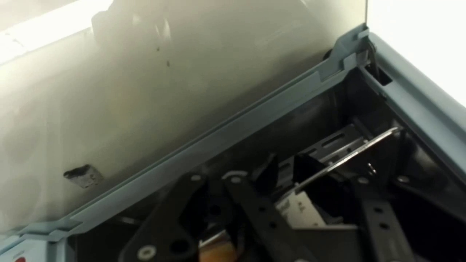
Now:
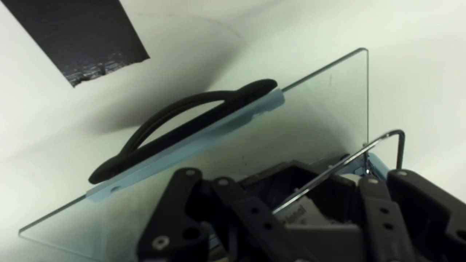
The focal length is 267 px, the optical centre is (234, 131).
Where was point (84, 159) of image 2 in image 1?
out of view
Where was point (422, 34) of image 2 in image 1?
out of view
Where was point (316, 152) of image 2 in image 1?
[285, 44]
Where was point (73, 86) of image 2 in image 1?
out of view
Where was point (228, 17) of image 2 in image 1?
out of view
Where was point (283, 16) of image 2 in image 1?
out of view
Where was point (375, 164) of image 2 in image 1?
[378, 46]
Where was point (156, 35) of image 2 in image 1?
out of view
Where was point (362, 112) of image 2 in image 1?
out of view
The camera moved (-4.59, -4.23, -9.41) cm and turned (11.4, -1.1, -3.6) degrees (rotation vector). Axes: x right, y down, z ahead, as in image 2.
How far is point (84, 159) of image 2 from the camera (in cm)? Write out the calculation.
Match in image 1: out of view, so can't triangulate
Depth ≈ 20.3 cm
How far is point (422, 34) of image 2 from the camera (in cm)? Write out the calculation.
Match in image 1: out of view, so can't triangulate
Depth ≈ 22.5 cm
